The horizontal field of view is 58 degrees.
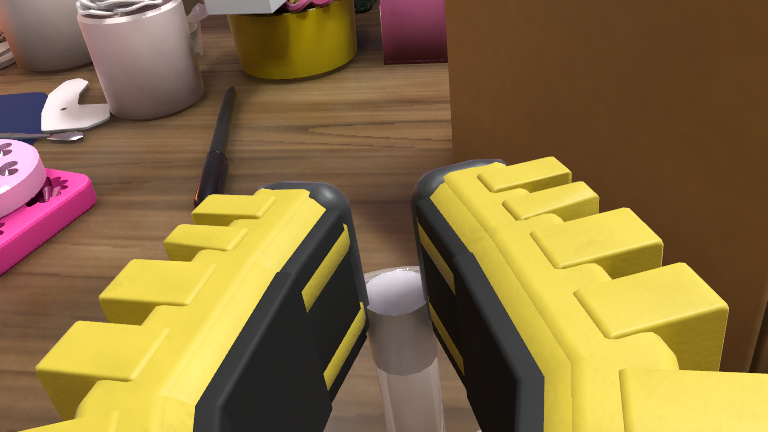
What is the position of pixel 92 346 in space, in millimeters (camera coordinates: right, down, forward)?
(-37, 16, 87)

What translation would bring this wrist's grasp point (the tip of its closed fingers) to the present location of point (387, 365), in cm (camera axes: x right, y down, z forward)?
(0.0, 1.7, 1.3)

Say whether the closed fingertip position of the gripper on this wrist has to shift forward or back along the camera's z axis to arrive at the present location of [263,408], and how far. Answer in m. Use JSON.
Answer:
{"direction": "back", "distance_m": 0.028}

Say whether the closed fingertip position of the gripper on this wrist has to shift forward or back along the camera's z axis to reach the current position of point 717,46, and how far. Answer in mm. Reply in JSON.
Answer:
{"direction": "forward", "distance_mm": 34}

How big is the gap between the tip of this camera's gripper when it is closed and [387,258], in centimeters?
13.3

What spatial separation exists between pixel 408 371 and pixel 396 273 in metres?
0.019

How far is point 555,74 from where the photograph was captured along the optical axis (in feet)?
0.665

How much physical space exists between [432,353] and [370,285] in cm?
1.8

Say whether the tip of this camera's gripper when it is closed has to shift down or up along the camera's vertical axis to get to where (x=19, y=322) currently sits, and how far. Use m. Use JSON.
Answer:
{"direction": "down", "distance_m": 0.026}

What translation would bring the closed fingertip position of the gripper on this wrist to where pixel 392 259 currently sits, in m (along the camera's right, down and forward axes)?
(0.002, 0.004, 0.132)

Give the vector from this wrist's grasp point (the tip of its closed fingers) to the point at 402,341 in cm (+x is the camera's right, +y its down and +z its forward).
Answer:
(0.2, 1.2, 0.9)

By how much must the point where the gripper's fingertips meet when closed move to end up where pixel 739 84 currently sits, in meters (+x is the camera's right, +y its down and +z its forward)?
(0.076, -0.040, 0.032)

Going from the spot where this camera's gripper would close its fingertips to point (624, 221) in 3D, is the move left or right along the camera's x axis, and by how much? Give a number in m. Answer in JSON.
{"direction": "right", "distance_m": 0.031}

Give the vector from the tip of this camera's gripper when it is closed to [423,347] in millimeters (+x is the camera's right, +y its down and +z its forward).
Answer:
(6, 13, 12)

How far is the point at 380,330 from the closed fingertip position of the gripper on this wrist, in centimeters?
1.3

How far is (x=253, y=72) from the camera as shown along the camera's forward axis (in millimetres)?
405

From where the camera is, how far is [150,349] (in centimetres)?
8.5

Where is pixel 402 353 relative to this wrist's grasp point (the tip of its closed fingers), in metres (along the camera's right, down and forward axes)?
(0.002, 0.014, 0.010)

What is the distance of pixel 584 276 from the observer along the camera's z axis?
8.6cm
